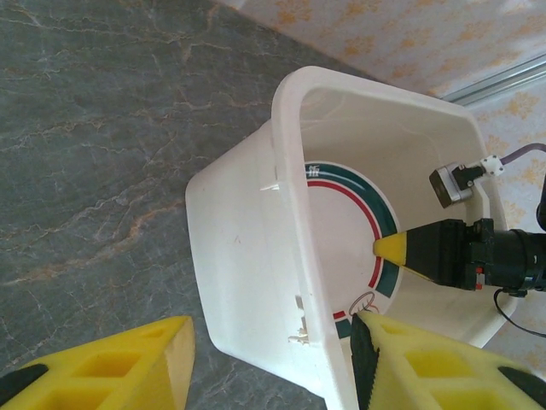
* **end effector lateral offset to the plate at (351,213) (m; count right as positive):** +0.09
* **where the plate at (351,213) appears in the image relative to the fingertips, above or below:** above
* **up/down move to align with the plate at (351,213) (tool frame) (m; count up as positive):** -0.09
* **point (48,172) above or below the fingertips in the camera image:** above
